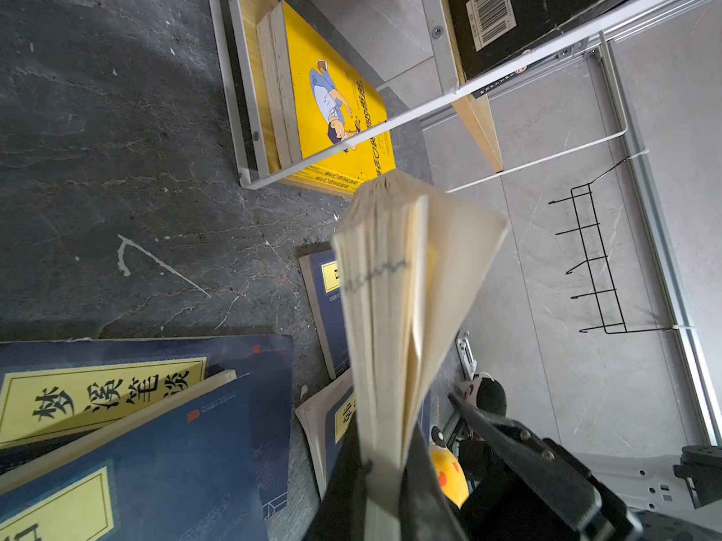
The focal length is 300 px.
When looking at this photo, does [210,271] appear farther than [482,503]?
Yes

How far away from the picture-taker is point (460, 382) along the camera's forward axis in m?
0.721

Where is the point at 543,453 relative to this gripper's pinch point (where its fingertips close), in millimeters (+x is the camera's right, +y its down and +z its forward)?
(102, 54, 79)

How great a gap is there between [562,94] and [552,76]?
0.177 feet

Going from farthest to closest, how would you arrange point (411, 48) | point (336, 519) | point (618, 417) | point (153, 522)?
point (618, 417)
point (411, 48)
point (153, 522)
point (336, 519)

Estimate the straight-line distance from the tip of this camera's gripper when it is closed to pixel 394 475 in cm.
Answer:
2.3

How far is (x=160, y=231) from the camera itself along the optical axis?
0.227 m

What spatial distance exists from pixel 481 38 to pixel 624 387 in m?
0.833

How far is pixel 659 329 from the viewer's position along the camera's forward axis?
0.643 meters

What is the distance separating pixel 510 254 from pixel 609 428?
45.5cm

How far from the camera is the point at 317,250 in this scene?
0.367m

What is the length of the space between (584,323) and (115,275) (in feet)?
2.917

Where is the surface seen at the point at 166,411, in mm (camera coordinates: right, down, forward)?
(-109, 74, 185)

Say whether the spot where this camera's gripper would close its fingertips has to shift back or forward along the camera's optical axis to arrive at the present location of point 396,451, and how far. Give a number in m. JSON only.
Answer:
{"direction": "back", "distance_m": 0.022}

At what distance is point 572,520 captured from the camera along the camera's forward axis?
0.463ft

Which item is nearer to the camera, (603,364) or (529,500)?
(529,500)

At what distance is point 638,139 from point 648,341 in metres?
0.435

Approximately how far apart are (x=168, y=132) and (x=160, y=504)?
232 millimetres

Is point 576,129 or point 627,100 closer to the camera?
point 627,100

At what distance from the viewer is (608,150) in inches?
26.58

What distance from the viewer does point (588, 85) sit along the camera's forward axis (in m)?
0.694

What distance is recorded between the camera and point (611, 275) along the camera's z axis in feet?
2.250

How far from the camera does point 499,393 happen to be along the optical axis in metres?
0.649

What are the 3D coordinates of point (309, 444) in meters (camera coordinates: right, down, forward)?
(-0.046, 0.149, 0.290)

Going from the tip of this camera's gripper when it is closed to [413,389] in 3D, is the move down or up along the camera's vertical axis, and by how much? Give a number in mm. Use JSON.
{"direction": "up", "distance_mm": 18}

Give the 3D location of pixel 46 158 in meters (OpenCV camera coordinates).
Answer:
(-0.177, -0.060, 0.184)

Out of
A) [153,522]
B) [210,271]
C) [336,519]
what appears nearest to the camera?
[336,519]
